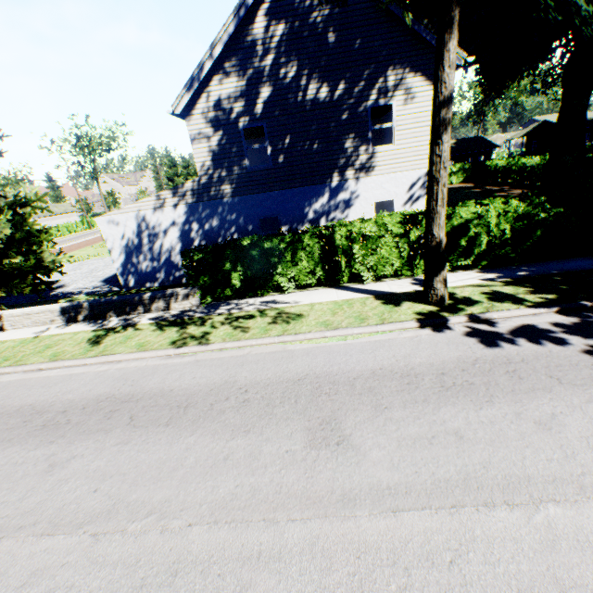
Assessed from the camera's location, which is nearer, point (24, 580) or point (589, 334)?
point (24, 580)

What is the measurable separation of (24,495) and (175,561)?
305 centimetres

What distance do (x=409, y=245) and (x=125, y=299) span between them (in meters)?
10.2

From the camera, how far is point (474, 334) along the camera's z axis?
695 cm

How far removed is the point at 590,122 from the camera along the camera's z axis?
4662 centimetres

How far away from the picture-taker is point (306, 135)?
11758 millimetres

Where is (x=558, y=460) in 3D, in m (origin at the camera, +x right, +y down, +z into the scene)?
(3.52, 2.20, 3.99)

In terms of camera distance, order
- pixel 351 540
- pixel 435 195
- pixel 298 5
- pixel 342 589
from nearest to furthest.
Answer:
pixel 342 589 → pixel 351 540 → pixel 435 195 → pixel 298 5

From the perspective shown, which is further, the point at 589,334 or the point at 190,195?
the point at 190,195

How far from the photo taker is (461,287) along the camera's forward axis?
915 centimetres

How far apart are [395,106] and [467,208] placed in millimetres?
4805

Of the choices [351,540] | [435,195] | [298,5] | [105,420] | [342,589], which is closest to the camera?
[342,589]

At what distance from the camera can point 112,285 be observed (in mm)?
15617

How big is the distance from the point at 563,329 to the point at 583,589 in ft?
17.9

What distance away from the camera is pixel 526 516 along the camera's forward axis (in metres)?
3.44

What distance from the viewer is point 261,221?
22.9 metres

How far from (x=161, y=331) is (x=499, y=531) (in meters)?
8.97

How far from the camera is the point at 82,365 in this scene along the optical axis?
8.25 metres

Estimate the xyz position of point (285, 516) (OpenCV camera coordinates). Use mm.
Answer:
(-137, 2831, 3814)

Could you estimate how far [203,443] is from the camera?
510 centimetres

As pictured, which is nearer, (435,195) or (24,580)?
(24,580)

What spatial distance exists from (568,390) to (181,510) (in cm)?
643

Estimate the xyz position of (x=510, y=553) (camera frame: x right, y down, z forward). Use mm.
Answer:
(2271, 2734, 3152)
